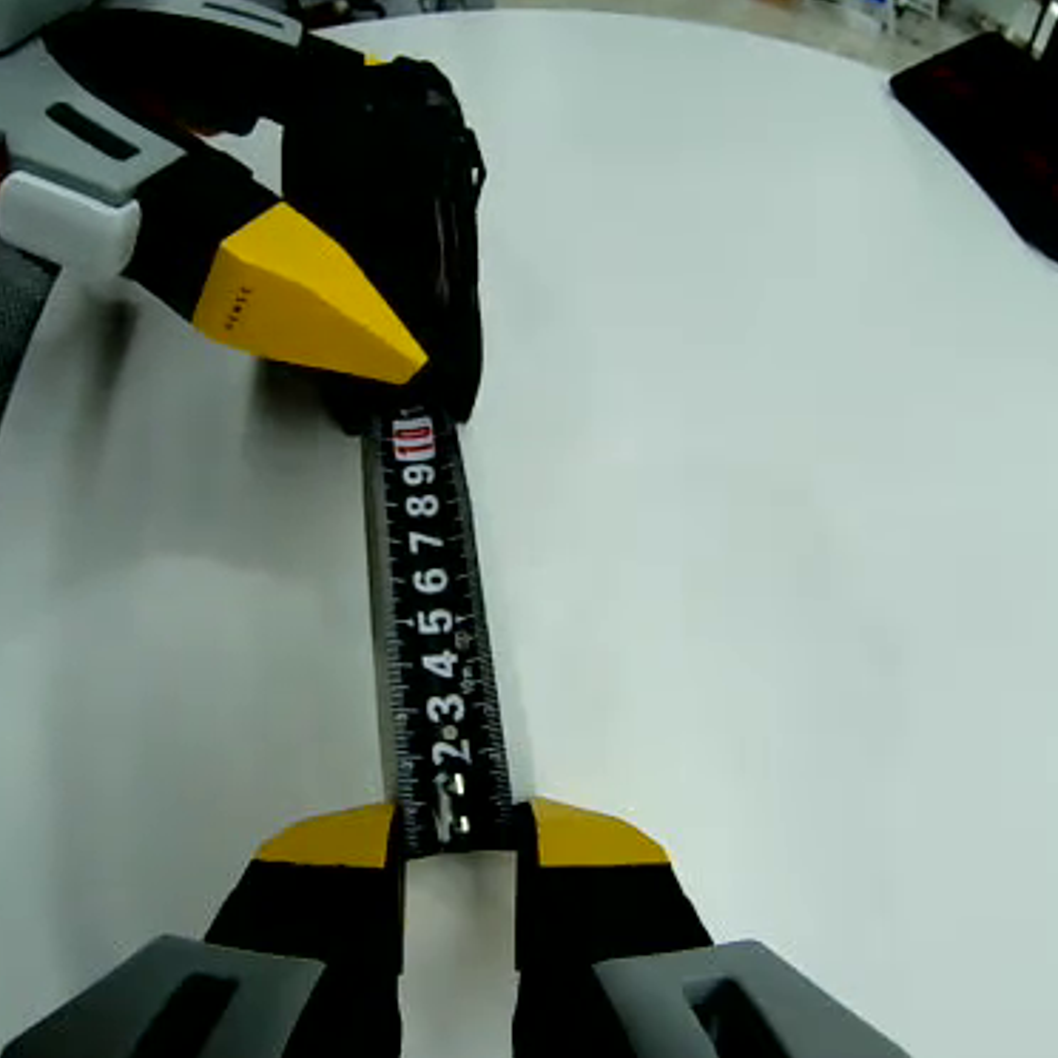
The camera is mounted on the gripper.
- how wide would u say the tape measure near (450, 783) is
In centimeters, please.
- 2.3 centimeters
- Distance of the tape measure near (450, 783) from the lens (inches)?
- 4.2 inches
